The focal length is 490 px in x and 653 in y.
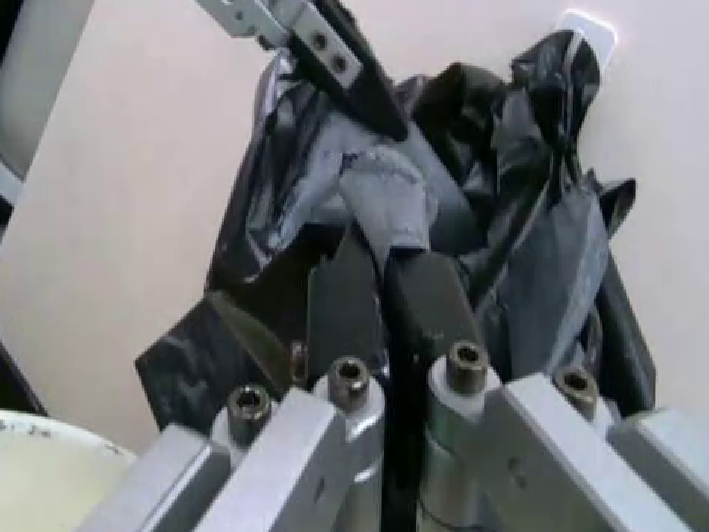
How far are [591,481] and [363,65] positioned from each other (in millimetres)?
153

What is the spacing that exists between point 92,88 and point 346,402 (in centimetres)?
70.1

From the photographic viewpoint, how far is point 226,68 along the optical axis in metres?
0.571

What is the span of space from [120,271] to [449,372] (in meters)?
0.590

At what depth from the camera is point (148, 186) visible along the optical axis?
0.595 m

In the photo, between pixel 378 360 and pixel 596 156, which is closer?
pixel 378 360

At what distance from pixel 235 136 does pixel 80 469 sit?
0.326 meters

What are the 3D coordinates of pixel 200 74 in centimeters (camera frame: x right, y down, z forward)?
(-18.9, -17.6, 58.5)

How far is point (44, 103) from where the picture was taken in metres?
0.969

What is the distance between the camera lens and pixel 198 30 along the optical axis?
0.594 meters

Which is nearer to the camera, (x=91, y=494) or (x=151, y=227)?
(x=91, y=494)

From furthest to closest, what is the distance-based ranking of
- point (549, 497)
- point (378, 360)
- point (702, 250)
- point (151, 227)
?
point (151, 227) → point (702, 250) → point (378, 360) → point (549, 497)

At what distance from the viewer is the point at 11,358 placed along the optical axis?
25.58 inches

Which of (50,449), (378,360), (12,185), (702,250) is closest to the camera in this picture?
(378,360)

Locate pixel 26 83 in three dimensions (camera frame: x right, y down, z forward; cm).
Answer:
(-68.7, -28.5, 96.7)

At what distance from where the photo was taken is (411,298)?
113 millimetres

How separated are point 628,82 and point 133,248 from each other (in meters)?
0.538

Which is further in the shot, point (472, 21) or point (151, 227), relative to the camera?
point (151, 227)

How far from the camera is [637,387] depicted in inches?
14.07

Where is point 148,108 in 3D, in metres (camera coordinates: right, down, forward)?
(-0.265, -0.152, 0.610)

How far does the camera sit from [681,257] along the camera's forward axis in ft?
1.282

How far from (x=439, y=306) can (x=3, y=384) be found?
0.733 m

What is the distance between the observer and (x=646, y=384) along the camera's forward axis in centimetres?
35.7
